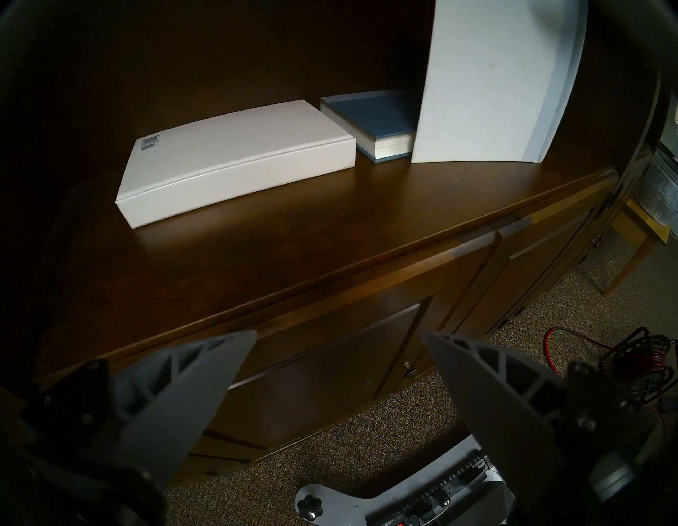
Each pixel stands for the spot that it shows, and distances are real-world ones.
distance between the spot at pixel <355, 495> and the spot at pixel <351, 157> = 86.3 cm
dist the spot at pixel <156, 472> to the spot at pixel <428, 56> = 32.0 cm
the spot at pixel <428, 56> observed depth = 21.0 cm
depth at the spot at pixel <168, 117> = 28.8 cm
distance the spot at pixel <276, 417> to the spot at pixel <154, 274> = 27.7 cm
